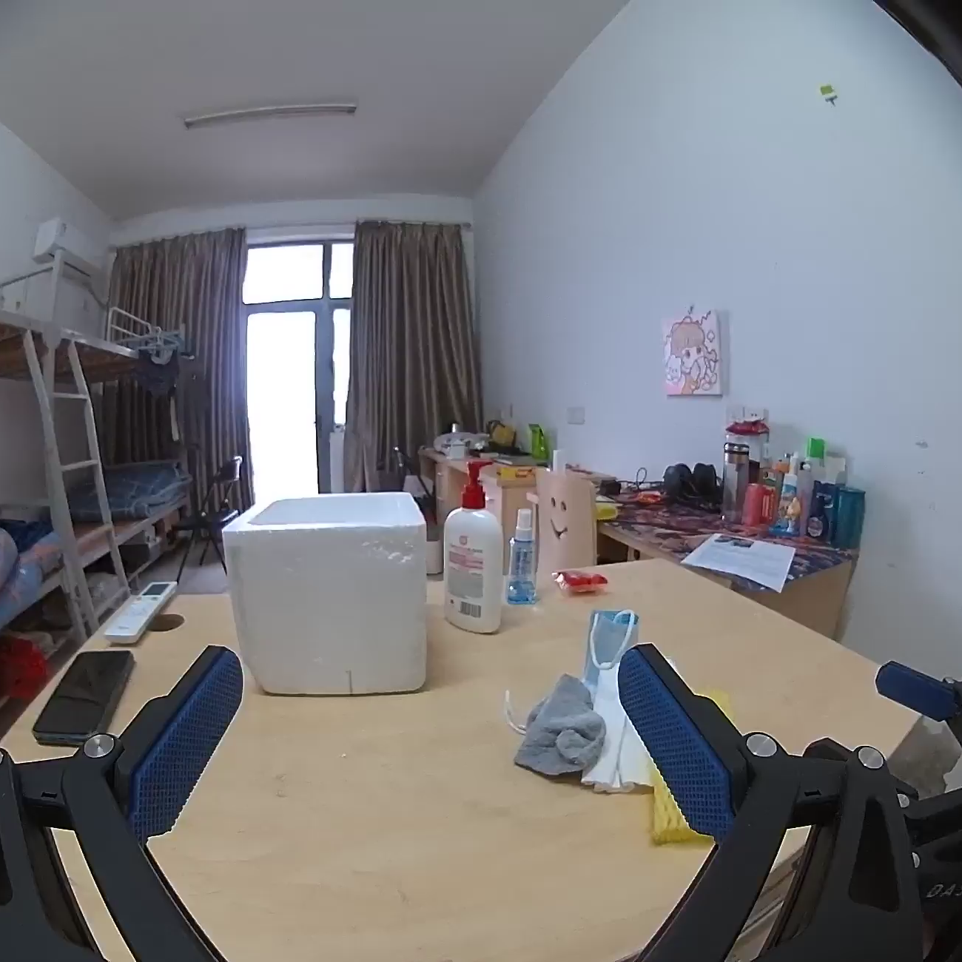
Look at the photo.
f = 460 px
If this photo were mirrored left-to-right, would the black phone then appear to the left of the red packet @ x=582, y=582? Answer: no
After a horizontal flip of the image, would the white remote sit on the left side of the sock @ x=563, y=728? Answer: no
A person faces the camera. To push the white remote toward the blue spray bottle @ x=521, y=558, which way should they slide it, their left or right? Answer: left
Swinging the camera left or right: which one points it more away from the black phone? Answer: right
Starting at the camera, which would the arm touch after the longer straight move, the white remote or the sock @ x=563, y=728? Answer: the white remote
